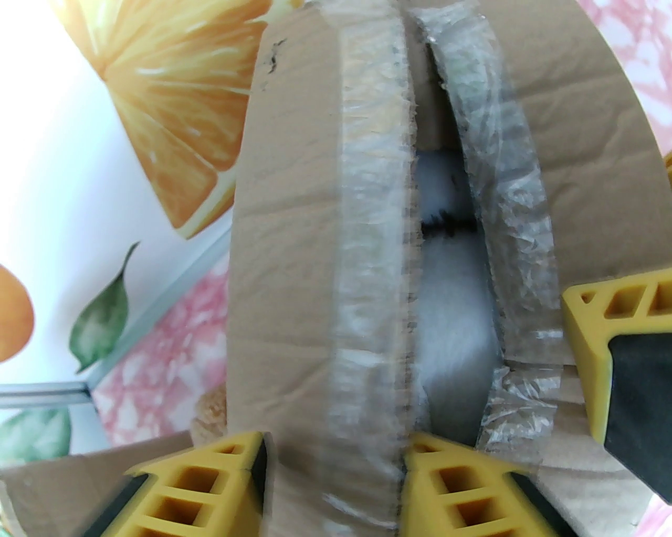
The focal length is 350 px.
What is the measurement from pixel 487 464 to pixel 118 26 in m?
0.237

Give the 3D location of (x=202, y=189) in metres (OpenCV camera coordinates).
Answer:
(-0.105, -0.068, 0.281)

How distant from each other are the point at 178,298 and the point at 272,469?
0.300 metres

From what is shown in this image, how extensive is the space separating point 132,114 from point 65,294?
0.210 meters

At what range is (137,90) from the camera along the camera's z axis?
17.0cm

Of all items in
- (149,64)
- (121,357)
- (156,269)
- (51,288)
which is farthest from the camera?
(121,357)

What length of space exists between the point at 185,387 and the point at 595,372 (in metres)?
0.360

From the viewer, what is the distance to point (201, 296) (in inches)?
13.18

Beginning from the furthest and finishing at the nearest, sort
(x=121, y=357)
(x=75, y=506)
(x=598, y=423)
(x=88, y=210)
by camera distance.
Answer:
(x=121, y=357)
(x=88, y=210)
(x=75, y=506)
(x=598, y=423)

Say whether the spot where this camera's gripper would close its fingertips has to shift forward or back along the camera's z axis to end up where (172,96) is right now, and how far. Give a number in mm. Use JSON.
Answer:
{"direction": "forward", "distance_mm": 98}

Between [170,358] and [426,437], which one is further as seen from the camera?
[170,358]

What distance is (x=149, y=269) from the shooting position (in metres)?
0.332

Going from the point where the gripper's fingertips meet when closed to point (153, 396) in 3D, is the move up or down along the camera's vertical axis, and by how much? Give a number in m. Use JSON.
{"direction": "down", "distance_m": 0.100}

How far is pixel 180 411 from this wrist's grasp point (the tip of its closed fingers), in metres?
0.305

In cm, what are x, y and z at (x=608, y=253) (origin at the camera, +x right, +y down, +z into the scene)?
(7.7, -0.5, 7.2)

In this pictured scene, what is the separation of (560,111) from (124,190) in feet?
0.890

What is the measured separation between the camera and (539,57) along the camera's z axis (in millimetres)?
72

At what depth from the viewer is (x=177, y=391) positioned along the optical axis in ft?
1.106

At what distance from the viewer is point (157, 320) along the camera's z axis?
0.369m

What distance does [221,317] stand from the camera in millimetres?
320

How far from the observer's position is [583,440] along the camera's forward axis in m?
0.067

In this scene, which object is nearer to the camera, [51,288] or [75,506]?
[75,506]

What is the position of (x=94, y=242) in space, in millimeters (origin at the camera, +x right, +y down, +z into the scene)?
(-200, -24, 254)

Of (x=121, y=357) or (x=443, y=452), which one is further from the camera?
(x=121, y=357)

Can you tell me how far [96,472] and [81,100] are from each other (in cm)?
21.5

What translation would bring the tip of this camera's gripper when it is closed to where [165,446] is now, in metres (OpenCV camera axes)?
(-0.101, 0.070, 0.101)

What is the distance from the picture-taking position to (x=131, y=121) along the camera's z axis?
0.186m
